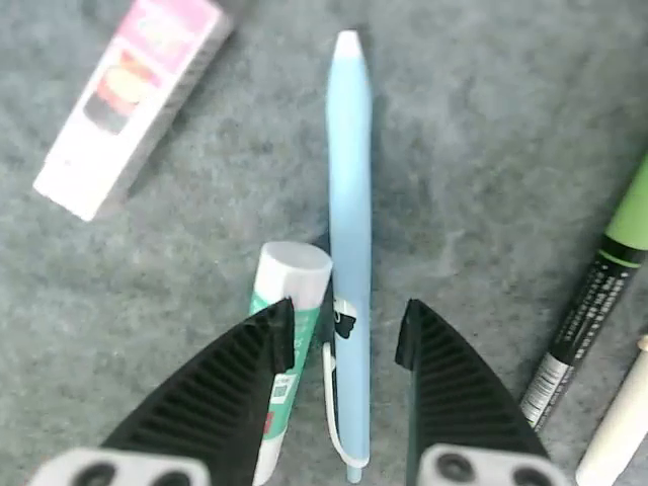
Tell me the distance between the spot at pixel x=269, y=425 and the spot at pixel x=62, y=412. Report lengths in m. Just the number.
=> 0.079
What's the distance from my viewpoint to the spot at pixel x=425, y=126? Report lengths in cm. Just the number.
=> 12.2
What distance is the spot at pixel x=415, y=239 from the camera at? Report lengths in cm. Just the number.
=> 13.5
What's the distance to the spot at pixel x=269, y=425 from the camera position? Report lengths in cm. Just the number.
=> 13.7
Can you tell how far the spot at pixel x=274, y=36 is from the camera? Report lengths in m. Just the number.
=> 0.114
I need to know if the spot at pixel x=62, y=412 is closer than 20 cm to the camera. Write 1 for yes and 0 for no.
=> 1
